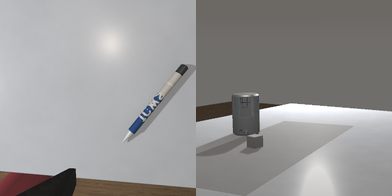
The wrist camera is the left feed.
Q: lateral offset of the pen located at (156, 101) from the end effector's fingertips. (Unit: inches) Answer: The off-center distance of the pen located at (156, 101) from the gripper centerline is 1.5 inches right.
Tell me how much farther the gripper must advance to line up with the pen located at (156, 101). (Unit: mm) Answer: Ignoring sideways offset, the pen located at (156, 101) is ahead of the fingertips along the gripper's axis by 87 millimeters.
